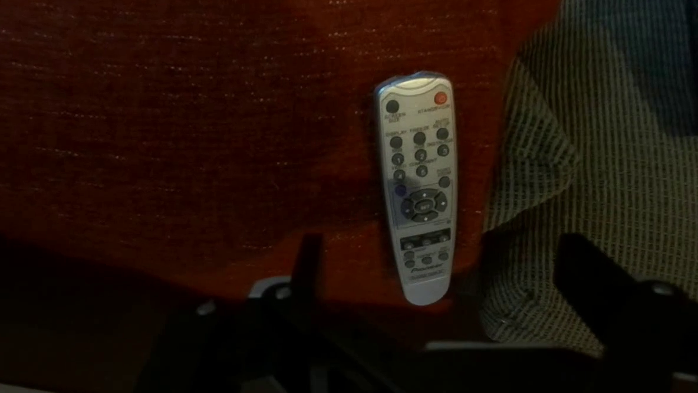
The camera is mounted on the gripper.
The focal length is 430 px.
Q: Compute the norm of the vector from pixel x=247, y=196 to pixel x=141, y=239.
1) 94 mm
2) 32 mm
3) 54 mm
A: 1) 94 mm
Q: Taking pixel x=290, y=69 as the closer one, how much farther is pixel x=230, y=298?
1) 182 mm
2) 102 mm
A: 2) 102 mm
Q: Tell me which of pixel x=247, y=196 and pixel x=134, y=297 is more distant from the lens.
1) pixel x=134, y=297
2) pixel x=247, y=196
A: 1) pixel x=134, y=297
